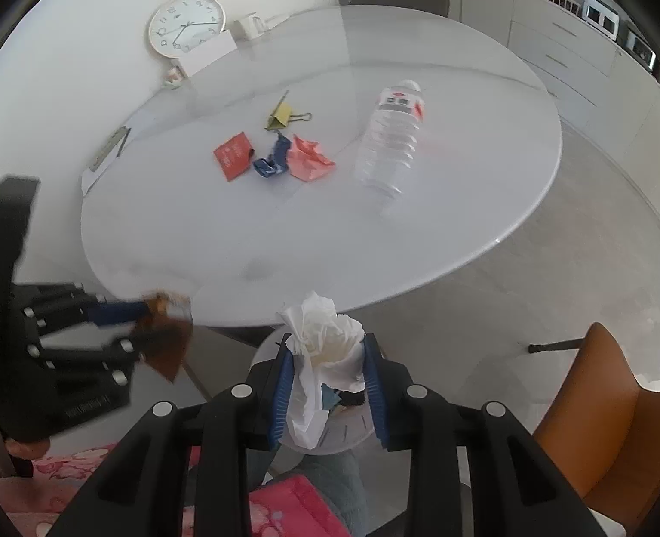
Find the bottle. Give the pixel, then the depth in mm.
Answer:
[392,138], 233 mm

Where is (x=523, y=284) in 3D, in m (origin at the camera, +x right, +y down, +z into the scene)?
(0.817, 0.060, 0.899)

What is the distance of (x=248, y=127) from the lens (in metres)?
0.37

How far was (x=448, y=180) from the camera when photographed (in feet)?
0.89

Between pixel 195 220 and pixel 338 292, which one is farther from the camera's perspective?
pixel 195 220

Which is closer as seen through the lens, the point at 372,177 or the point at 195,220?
the point at 372,177

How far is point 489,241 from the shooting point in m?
0.24

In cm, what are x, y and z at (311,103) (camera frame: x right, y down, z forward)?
(-3.0, -26.8, 36.9)

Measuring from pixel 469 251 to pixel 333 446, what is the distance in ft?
1.25

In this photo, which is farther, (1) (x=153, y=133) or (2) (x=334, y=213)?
(1) (x=153, y=133)

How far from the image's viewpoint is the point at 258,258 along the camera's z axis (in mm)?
273

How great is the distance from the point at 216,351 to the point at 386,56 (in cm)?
116.8

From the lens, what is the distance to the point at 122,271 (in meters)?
0.31

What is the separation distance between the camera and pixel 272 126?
1.156 feet

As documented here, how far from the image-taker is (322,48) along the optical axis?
0.47 meters

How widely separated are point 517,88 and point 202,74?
0.81 meters

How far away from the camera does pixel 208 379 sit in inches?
38.76

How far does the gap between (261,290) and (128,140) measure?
0.64 metres
